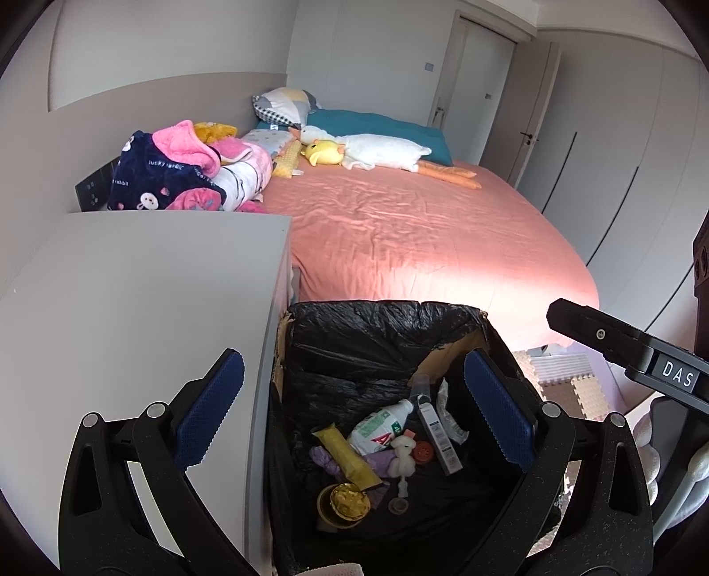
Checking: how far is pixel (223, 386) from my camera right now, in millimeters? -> 87 mm
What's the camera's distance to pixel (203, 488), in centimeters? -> 11.8 cm
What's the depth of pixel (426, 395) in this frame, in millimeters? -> 479 mm
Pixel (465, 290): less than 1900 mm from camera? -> yes
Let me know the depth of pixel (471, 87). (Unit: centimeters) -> 306.2 cm
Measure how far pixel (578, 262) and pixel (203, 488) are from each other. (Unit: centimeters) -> 161.9 cm
